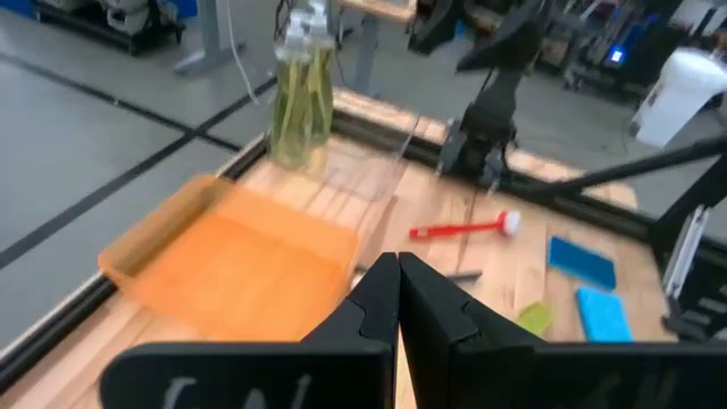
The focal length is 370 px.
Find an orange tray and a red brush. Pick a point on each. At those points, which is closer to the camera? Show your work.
Orange tray: pixel (227, 245), depth ≈ 52.0 cm
Red brush: pixel (461, 227), depth ≈ 60.4 cm
Depths: 52.0 < 60.4
Closer: orange tray
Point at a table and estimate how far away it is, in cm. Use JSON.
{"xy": [517, 273], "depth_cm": 57.6}
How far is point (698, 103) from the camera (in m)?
2.682
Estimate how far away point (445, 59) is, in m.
3.471
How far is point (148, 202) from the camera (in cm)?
164.8
